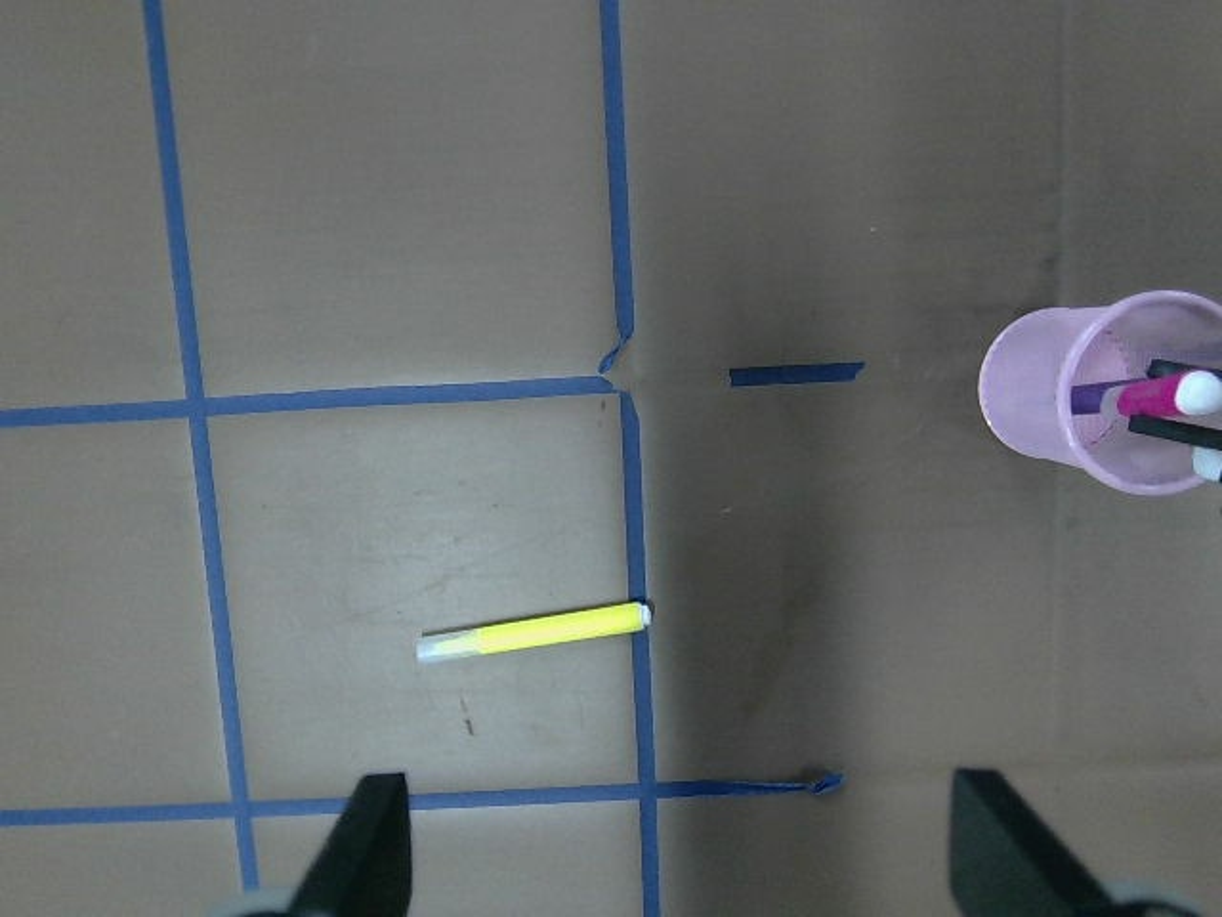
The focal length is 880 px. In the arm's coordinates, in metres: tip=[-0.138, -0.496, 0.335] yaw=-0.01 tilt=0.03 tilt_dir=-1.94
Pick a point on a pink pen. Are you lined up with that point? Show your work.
Pink pen: pixel (1190, 392)
Where the gripper would land: (643, 486)
Gap right in the picture ≈ 0.209 m
Gap up in the picture ≈ 0.059 m
Picture right, in the arm's axes = (cos(yaw), sin(yaw)) = (cos(-0.01), sin(-0.01)) = (1.000, -0.010)
Picture up, in the arm's axes = (-sin(yaw), cos(yaw)) = (0.010, 1.000)
Move = gap right × picture right + gap up × picture up = 0.209 × (1.000, -0.010) + 0.059 × (0.010, 1.000) = (0.210, 0.057) m
New position = tip + move = (-0.138, -0.496) + (0.210, 0.057) = (0.072, -0.439) m
Distance to move = √(0.210² + 0.057²) = 0.218 m
Lined up (within 0.02 m)? 0.218 ≥ 0.02, so no
